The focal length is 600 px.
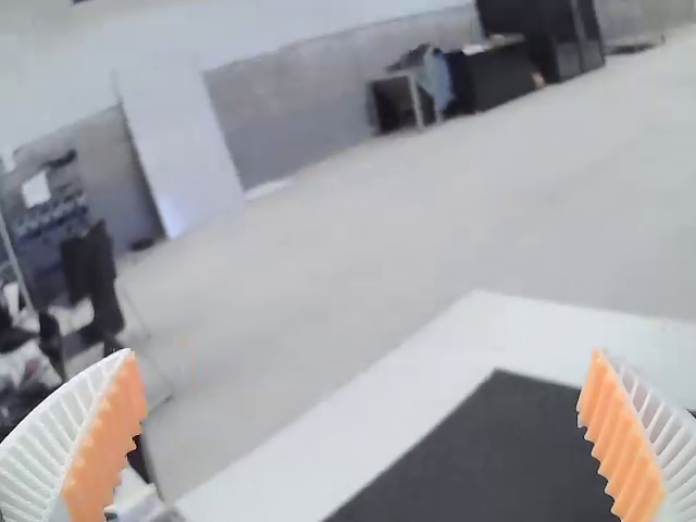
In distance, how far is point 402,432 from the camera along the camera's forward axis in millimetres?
909

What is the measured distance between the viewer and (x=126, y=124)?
8.367 ft

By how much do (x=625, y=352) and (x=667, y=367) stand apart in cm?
9.0

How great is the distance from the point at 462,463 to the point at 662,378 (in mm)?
352

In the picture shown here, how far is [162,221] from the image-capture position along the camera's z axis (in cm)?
276.5

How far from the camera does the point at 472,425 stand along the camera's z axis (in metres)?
0.862

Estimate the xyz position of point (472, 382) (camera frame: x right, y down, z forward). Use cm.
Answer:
(19.6, 18.3, 98.4)

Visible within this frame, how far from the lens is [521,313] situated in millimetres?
1151

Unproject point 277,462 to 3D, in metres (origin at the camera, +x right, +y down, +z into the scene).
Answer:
(-0.125, 0.302, 0.911)

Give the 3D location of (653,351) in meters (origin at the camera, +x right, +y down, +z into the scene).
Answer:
(0.502, 0.132, 0.892)

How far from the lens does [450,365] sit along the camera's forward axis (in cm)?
104.9

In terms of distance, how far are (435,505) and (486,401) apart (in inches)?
9.09

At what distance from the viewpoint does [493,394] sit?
0.921 metres

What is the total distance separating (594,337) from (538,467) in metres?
0.348

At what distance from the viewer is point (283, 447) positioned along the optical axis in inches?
37.23

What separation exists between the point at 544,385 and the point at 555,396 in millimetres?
37

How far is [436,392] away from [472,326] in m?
0.212

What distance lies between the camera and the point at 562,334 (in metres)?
1.038
